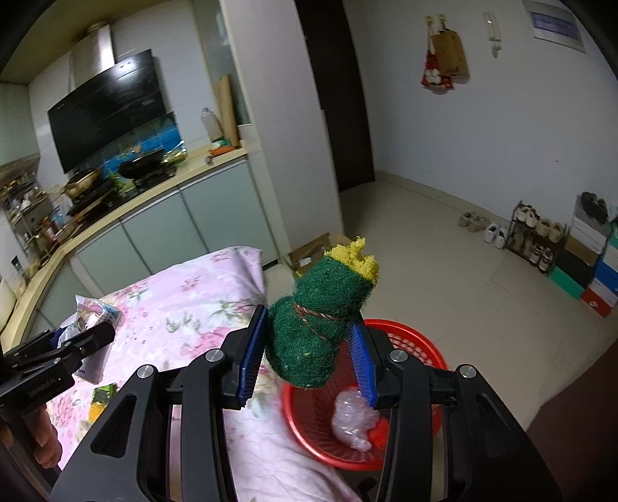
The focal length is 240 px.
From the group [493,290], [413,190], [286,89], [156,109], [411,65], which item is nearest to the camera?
[286,89]

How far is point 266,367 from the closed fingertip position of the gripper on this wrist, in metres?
0.199

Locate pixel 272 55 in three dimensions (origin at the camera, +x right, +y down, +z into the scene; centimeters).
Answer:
(-13.8, -79.5, 70.2)

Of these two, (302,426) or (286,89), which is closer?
(302,426)

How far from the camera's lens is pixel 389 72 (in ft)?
4.867

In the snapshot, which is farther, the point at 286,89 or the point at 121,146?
the point at 121,146

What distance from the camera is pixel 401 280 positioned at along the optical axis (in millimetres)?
1233

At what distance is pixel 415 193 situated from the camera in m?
1.973

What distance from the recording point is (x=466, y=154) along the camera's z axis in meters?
1.373

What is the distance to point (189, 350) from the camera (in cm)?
31.3

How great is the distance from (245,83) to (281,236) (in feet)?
2.582

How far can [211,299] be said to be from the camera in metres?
0.397

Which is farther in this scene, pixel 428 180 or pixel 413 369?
pixel 428 180

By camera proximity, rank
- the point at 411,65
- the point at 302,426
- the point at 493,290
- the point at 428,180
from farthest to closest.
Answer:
the point at 428,180 > the point at 411,65 > the point at 493,290 > the point at 302,426

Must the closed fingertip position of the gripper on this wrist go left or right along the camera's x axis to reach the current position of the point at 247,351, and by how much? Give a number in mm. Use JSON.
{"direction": "left", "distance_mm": 23}

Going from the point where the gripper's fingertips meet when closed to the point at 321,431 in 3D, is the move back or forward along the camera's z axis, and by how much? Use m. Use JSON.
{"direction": "forward", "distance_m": 0.156}

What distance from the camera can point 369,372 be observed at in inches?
2.78

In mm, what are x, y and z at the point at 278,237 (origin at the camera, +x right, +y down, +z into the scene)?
(-154, -90, 1300)

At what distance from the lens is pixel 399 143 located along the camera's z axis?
1.902 m

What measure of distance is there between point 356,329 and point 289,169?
3.259 feet

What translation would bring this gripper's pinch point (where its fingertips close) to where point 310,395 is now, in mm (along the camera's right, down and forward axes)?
(4, 173, 177)

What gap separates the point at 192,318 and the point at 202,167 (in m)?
0.924

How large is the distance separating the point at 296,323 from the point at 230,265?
40.8cm

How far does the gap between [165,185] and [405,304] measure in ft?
4.383

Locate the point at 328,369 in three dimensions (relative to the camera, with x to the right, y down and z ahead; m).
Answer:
(0.009, 0.051, 0.095)

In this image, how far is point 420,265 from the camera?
1283 mm

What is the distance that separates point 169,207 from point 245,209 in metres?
0.419
